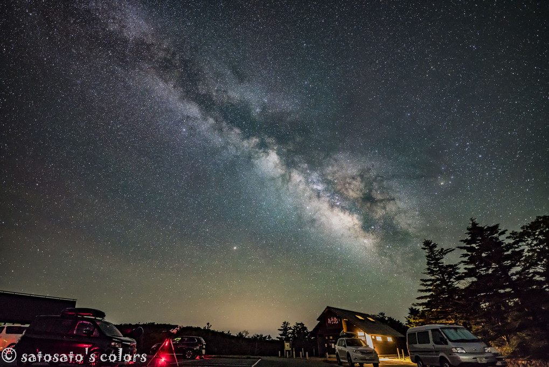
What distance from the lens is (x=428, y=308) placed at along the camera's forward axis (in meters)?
36.1

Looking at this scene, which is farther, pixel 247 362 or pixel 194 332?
pixel 194 332

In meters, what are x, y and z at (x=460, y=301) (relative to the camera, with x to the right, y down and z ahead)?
(15.95, 10.15, 26.12)

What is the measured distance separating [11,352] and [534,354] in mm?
27922

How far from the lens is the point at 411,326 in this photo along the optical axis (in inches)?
1660

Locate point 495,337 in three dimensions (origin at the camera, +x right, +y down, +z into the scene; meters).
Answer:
(16.14, 11.24, 22.25)

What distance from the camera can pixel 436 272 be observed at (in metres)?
37.5

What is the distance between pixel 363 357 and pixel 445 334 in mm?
6248

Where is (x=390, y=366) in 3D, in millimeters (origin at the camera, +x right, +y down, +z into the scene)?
(7639, 11972, 19984)

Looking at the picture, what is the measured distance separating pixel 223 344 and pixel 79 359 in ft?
122

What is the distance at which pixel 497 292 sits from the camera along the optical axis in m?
24.3

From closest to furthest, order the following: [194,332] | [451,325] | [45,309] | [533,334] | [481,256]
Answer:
[451,325] < [533,334] < [481,256] < [45,309] < [194,332]

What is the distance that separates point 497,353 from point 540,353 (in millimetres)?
11550

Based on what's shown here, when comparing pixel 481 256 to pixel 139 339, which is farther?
pixel 139 339

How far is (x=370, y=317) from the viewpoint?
50.4 meters

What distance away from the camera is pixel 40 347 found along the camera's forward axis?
998cm

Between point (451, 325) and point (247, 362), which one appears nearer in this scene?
point (451, 325)

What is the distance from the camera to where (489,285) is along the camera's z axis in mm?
24625

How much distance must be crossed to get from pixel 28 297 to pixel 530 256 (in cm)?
4669

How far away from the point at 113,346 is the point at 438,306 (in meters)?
35.8

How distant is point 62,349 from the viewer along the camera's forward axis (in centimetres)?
987

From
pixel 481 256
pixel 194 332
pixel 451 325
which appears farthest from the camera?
pixel 194 332

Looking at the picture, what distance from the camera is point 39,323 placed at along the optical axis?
10430 mm
